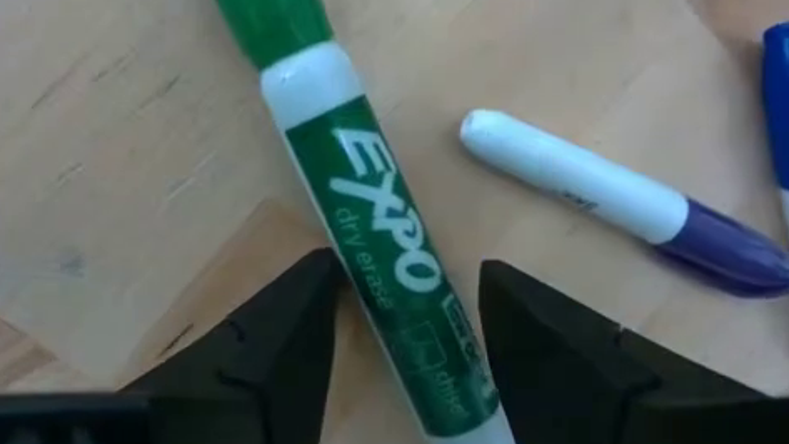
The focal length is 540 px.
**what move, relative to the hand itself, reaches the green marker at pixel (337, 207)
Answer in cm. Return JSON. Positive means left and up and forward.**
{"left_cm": 1.3, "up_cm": 2.1, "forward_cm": -1.3}

